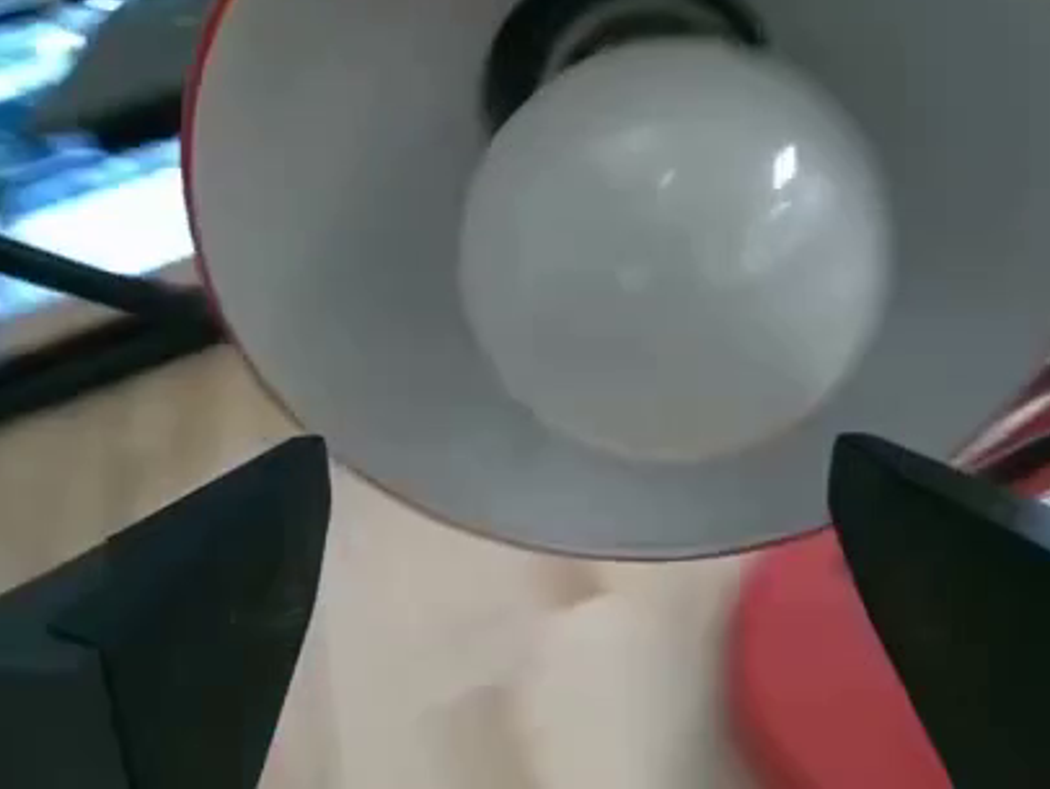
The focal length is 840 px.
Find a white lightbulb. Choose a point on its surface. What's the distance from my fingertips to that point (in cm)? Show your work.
Where the fingertips would meet: pixel (583, 467), depth ≈ 10.9 cm
White lightbulb: pixel (673, 270), depth ≈ 10.7 cm
Forward = object depth − fingertip depth = 10.7 − 10.9 = -0.2 cm
Right of the fingertips ≈ 1.1 cm
Down from the fingertips ≈ -2.6 cm
Total distance = √(forward² + right² + down²) = √((-0.2)² + 1.1² + (-2.6)²) = 2.8 cm
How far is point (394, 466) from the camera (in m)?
0.15
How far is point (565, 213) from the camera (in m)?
0.11
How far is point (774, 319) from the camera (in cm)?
10.7
